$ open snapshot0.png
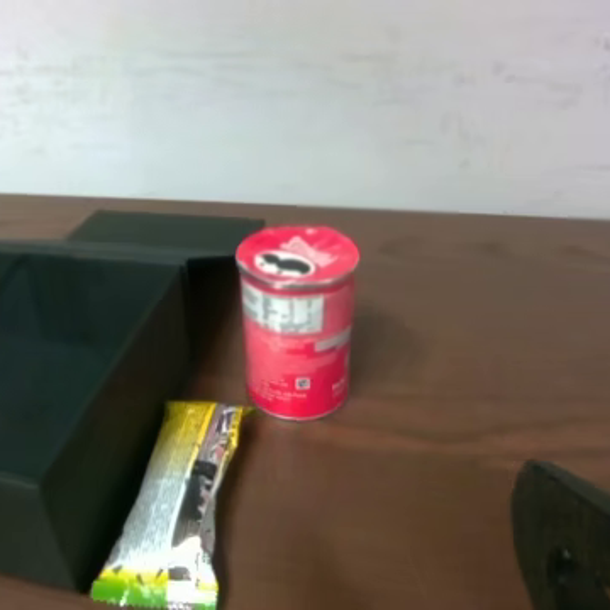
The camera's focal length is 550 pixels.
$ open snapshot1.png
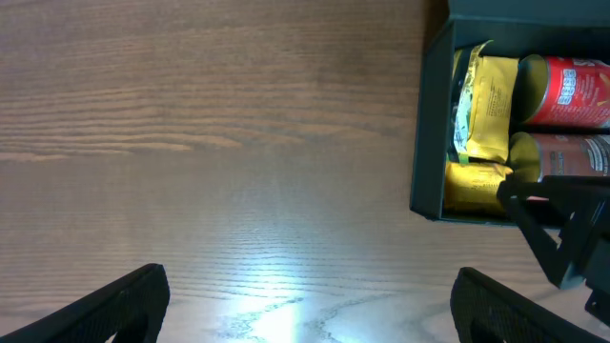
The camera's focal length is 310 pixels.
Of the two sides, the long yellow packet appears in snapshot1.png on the right.
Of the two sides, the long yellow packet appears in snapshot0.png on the left.
